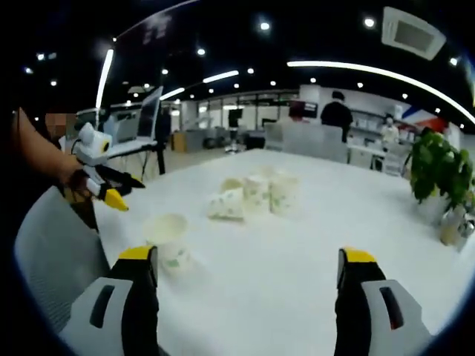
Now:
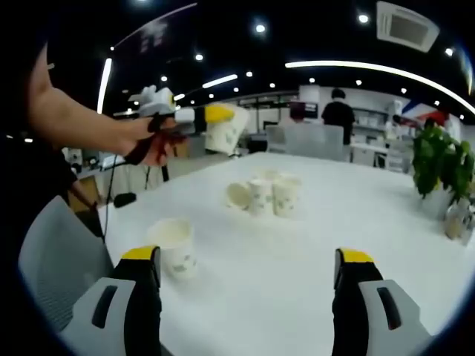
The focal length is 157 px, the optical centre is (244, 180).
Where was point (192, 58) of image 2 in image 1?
[194, 53]
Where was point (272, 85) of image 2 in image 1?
[273, 83]
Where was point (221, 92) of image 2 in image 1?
[221, 87]
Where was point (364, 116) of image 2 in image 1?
[363, 119]
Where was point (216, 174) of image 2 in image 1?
[213, 169]
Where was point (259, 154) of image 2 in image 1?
[256, 151]
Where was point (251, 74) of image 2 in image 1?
[252, 71]
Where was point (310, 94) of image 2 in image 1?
[310, 94]
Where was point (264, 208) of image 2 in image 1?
[260, 205]
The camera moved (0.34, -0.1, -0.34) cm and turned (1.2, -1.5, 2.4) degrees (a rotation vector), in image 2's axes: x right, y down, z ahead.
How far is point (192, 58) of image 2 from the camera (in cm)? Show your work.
Same point in image 1: (194, 53)
Lens distortion: too large to triangulate
Depth by eye ≈ 278.3 cm
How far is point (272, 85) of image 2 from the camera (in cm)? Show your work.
Same point in image 1: (273, 83)
Lens distortion: too large to triangulate
Depth by eye ≈ 469.1 cm
